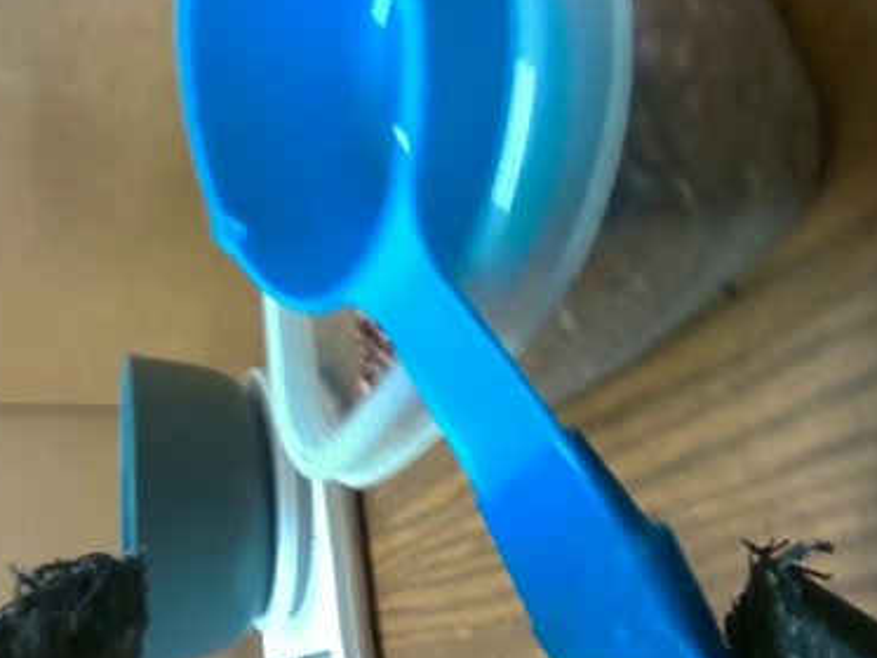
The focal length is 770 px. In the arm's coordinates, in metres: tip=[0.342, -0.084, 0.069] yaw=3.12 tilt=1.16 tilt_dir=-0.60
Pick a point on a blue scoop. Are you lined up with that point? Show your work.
Blue scoop: pixel (346, 10)
Going straight down, the gripper lands at: (875, 539)
Error right in the picture ≈ -0.073 m
Error up in the picture ≈ 0.112 m
Picture right, in the arm's axes = (cos(yaw), sin(yaw)) = (cos(3.12), sin(3.12)) = (-1.000, 0.022)
Picture up, in the arm's axes = (-sin(yaw), cos(yaw)) = (-0.022, -1.000)
Move = error right * picture right + error up * picture up = -0.073 * (-1.000, 0.022) + 0.112 * (-0.022, -1.000) = (0.071, -0.114) m
New position = tip + move = (0.342, -0.084) + (0.071, -0.114) = (0.413, -0.198) m
Distance to move = sqrt(0.071^2 + (-0.114)^2) = 0.134 m
Lined up (within 0.02 m)? 0.134 >= 0.02, so no
